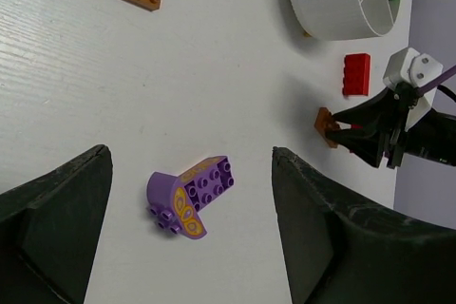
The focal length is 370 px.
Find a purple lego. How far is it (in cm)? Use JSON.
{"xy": [176, 199], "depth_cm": 29.8}
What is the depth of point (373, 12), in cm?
45.7
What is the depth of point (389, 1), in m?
0.471
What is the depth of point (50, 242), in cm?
9.2
